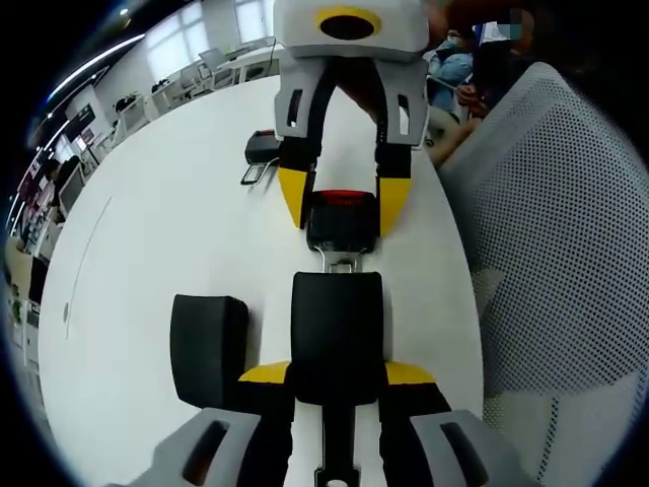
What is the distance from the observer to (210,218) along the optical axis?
0.18 meters

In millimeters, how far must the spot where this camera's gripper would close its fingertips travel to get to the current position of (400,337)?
45

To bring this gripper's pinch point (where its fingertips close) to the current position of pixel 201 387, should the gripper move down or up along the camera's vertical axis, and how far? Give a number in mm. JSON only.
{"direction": "down", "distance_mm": 21}

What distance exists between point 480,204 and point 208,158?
31.6 centimetres

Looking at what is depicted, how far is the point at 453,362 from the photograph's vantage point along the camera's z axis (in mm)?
122

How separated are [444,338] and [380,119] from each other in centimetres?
16.0

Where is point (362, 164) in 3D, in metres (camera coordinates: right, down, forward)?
(0.030, -0.095, 0.206)

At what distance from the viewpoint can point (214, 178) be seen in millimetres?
206

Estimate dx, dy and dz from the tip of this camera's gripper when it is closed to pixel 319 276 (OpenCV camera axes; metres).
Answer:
(-0.011, -0.048, 0.007)

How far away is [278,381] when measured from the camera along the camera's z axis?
0.08m

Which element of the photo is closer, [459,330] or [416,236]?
[459,330]

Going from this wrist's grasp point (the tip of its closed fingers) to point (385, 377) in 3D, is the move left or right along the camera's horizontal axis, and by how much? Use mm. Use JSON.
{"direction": "right", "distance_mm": 21}

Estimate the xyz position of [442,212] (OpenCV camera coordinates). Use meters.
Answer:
(0.101, -0.042, 0.178)

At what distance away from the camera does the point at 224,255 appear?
163mm

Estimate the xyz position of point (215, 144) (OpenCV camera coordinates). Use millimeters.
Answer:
(-167, -160, 241)

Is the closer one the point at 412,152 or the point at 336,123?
the point at 412,152

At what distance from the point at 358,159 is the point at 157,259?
23.3cm

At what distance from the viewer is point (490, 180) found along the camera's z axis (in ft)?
0.47

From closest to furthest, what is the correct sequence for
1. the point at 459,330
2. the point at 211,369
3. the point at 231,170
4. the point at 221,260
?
the point at 211,369 < the point at 459,330 < the point at 221,260 < the point at 231,170

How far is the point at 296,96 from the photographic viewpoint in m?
0.12

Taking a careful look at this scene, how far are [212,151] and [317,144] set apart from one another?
187 millimetres

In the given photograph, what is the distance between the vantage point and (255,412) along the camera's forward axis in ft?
0.19

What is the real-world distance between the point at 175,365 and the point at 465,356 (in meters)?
0.20

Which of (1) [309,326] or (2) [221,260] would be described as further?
(2) [221,260]

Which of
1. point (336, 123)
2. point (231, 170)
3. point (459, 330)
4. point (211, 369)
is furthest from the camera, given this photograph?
point (336, 123)

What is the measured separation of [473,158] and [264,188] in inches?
8.34

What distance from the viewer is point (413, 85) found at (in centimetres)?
9.7
